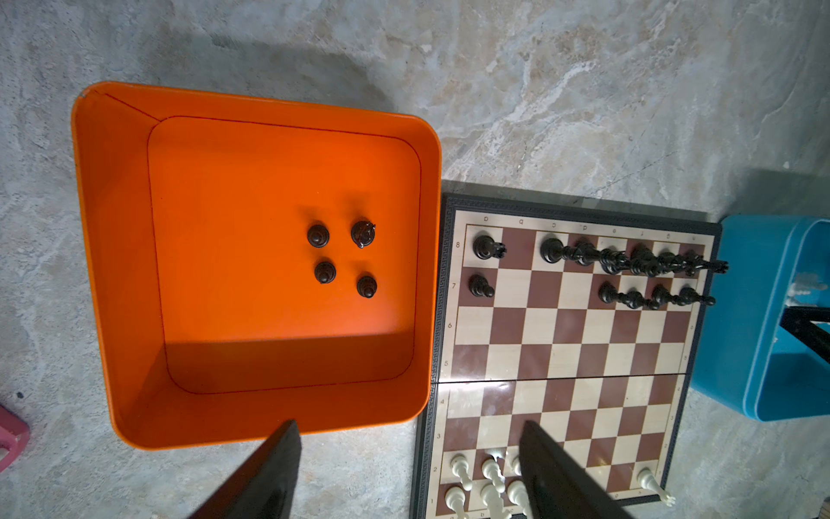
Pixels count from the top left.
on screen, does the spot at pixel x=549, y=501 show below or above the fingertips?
Below.
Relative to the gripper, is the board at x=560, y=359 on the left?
No.
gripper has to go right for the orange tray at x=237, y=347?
No.
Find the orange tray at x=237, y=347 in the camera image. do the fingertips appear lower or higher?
Lower.
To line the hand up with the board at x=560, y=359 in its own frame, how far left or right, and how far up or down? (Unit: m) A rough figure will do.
0.14 meters to the right, 0.10 meters down.
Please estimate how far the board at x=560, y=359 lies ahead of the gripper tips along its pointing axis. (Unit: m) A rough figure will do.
0.14 meters.
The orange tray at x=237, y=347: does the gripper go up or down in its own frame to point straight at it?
Down.
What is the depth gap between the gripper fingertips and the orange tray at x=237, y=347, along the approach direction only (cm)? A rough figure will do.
11 centimeters.
